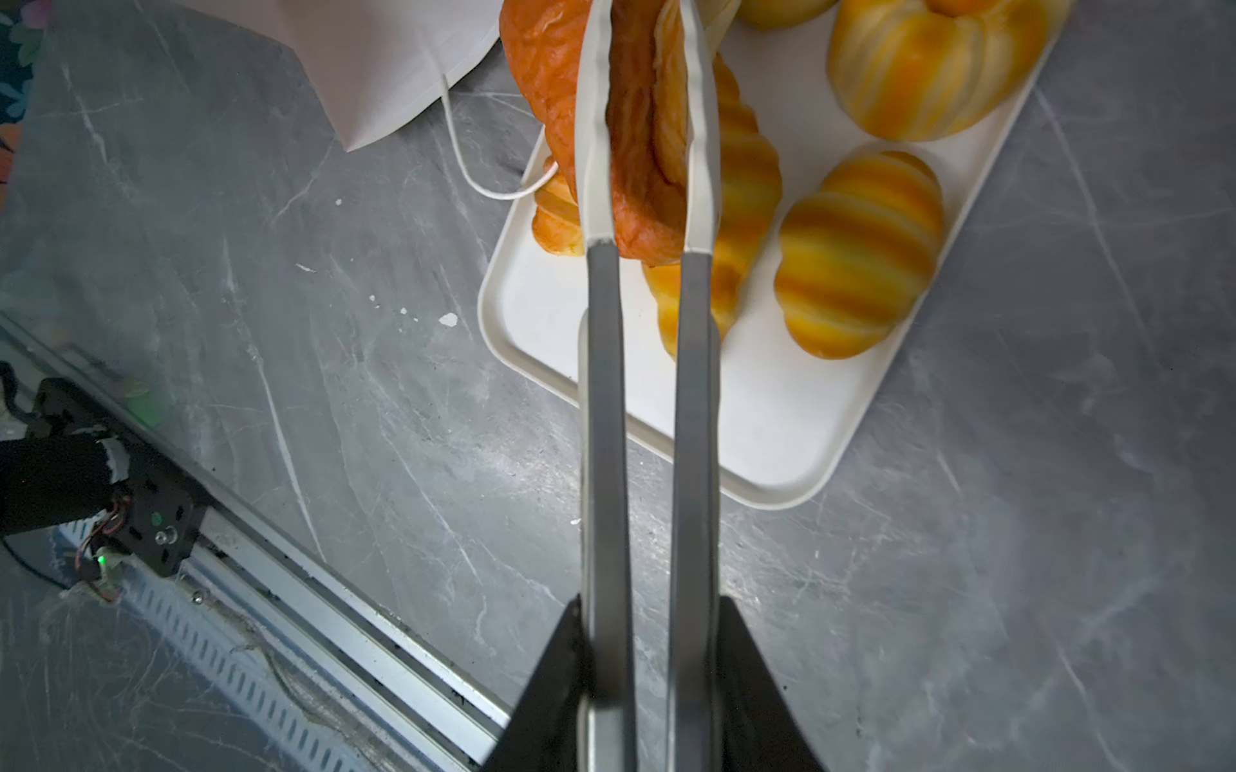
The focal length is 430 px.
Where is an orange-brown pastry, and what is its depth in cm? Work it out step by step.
Position in the image: (864, 231)
Edges: (805, 197), (913, 305)
Apparent size = √((913 − 805)² + (305 − 197)²) = 153 px
Real size ≈ 6.4 cm
Depth = focal length × real size ÷ apparent size = 430 × 6.4 ÷ 153 = 18.0 cm
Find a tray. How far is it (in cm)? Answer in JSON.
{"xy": [795, 400], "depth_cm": 23.1}
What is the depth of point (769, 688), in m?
0.061
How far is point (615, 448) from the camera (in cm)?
8.5
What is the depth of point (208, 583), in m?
0.330
